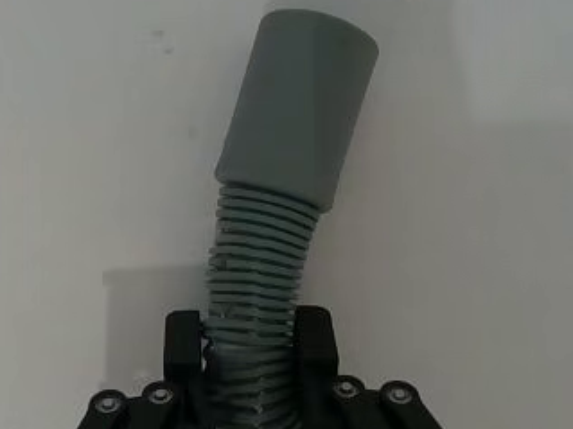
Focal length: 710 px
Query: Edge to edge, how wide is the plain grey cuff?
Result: about 2.5 cm
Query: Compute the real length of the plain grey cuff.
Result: about 3.8 cm
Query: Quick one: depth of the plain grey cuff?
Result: about 14.4 cm
